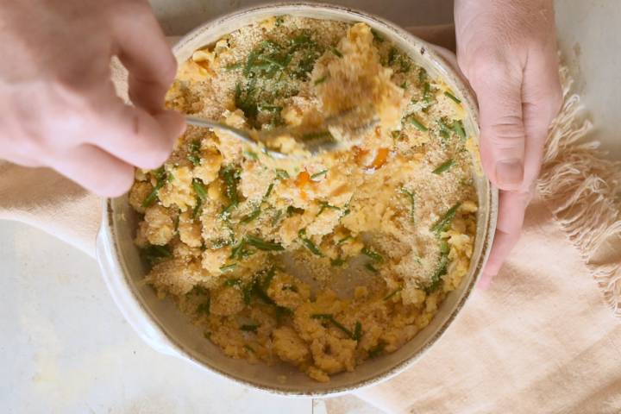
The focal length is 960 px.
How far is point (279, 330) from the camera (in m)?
0.528
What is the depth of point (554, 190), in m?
0.557
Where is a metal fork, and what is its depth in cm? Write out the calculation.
Position in the image: (310, 145)
Opposite edges: (187, 122), (379, 121)
Apparent size = √((379 - 187)² + (122 - 121)²) = 192 px
Real size ≈ 9.5 cm
Distance from the camera = focal length · real size / apparent size = 960 · 9.5 / 192 = 47.5 cm
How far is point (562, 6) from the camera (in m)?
0.568
